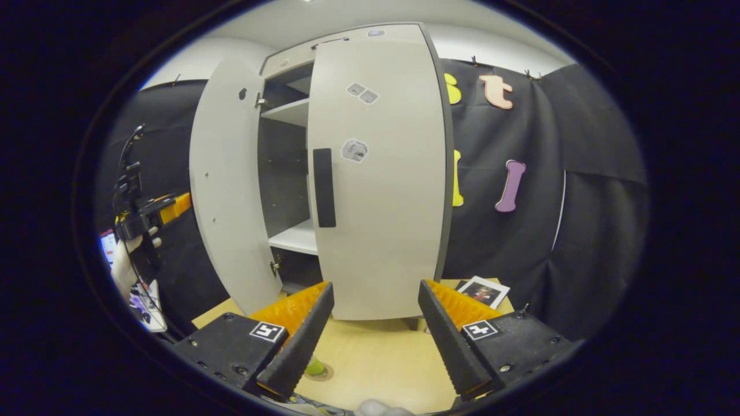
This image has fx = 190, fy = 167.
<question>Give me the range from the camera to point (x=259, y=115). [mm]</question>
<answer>398 mm</answer>
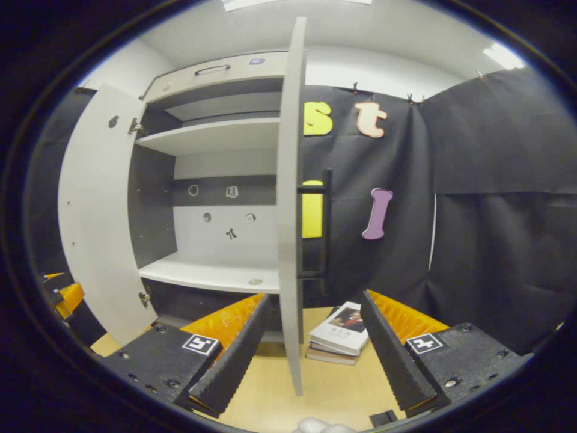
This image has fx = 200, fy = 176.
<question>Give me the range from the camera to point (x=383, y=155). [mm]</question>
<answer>863 mm</answer>
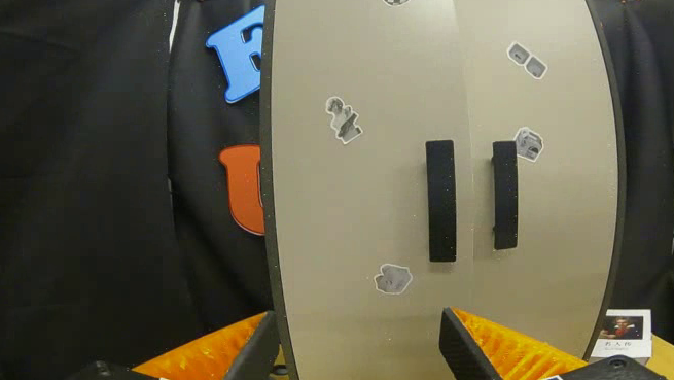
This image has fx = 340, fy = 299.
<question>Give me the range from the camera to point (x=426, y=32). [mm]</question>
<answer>347 mm</answer>
